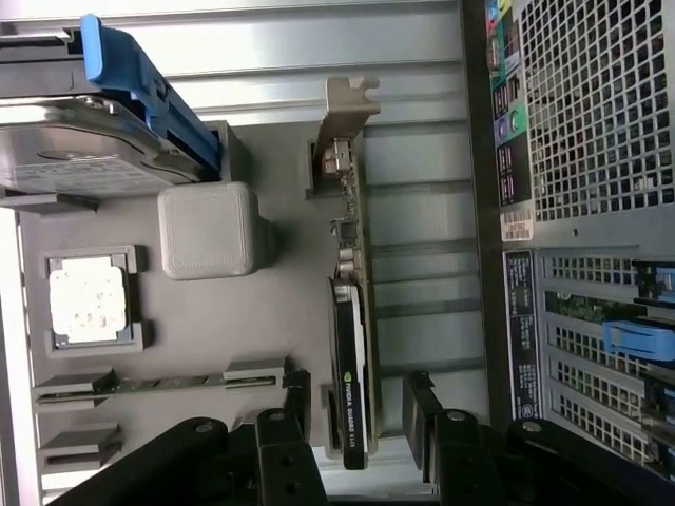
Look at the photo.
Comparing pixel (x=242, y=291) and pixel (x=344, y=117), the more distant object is pixel (x=242, y=291).
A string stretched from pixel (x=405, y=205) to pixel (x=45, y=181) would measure 200 mm.
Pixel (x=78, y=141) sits 138 mm from the camera.
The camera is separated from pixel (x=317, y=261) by 269 mm.
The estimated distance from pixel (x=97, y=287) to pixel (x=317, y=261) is 133 mm.
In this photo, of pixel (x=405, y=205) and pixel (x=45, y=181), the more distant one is pixel (x=405, y=205).
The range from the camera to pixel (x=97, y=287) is 245 mm.
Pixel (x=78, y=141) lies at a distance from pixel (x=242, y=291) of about 144 mm.
